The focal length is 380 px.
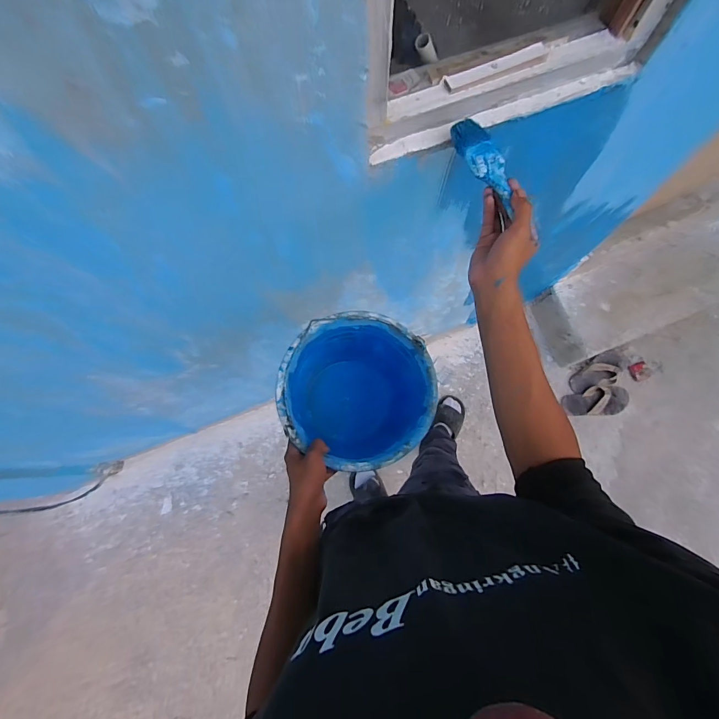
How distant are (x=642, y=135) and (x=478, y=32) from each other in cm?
42.3

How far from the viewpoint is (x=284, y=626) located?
17.74 inches

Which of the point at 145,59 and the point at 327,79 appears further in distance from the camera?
the point at 327,79

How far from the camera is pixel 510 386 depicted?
45.6 cm

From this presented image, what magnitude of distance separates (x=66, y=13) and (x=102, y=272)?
0.295m

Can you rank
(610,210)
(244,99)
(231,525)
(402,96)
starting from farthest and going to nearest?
(231,525), (610,210), (402,96), (244,99)

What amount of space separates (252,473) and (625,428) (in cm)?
151.8

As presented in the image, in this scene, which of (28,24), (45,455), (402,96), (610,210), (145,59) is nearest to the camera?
(28,24)

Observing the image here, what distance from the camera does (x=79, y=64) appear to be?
0.288 metres

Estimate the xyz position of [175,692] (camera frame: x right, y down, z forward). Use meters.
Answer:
(-0.661, 1.201, 1.367)

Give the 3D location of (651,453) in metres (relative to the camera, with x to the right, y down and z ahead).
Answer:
(1.143, 0.368, 1.487)

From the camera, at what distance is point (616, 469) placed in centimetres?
147.9

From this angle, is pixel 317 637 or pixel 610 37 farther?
pixel 610 37

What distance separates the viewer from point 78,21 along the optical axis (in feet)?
0.872

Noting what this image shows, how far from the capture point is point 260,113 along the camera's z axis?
37.6 centimetres

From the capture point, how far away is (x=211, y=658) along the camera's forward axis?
1415 millimetres

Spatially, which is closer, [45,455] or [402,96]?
[402,96]

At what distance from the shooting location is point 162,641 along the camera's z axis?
53.08 inches

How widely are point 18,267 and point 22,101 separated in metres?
0.216

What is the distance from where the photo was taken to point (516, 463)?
462 millimetres

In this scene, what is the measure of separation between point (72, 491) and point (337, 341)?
1.292 m

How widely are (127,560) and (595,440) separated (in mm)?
1845

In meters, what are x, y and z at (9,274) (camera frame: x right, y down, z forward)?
(-0.409, -0.099, 0.443)
